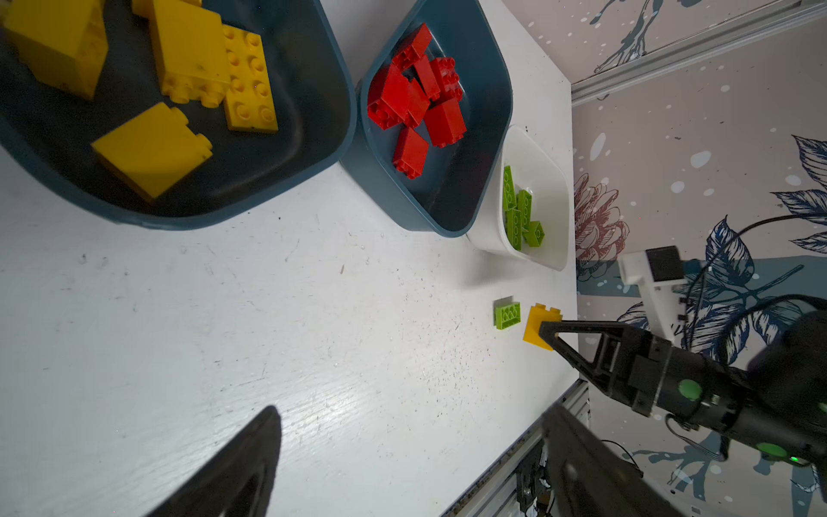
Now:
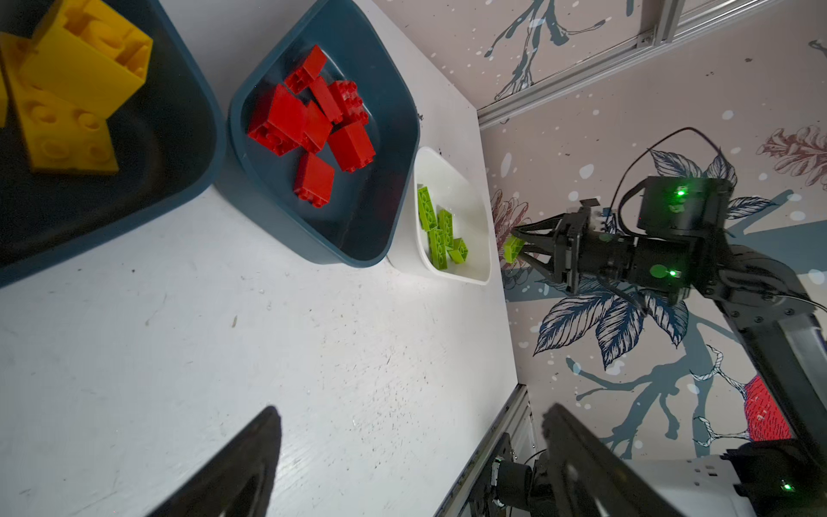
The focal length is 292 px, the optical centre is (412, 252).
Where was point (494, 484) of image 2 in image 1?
[542, 464]
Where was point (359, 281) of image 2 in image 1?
[438, 251]
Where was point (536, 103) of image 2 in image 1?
[646, 76]
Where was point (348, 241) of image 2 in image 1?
[434, 212]
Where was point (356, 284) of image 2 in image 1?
[436, 253]
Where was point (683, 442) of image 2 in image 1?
[776, 481]
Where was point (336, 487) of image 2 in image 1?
[405, 422]
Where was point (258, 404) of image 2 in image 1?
[353, 340]
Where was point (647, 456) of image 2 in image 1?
[724, 485]
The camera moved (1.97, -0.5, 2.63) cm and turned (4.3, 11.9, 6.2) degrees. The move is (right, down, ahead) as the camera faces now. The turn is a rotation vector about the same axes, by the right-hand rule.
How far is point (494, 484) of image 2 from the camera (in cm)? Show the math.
In image 1: (542, 464)
Lens distortion: small, but non-square pixels can throw off triangulation
Depth by eye ≈ 51.4 cm
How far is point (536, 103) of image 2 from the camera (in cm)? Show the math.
In image 1: (646, 76)
Lens distortion: small, but non-square pixels can throw off triangulation
Depth by eye ≈ 78.1 cm
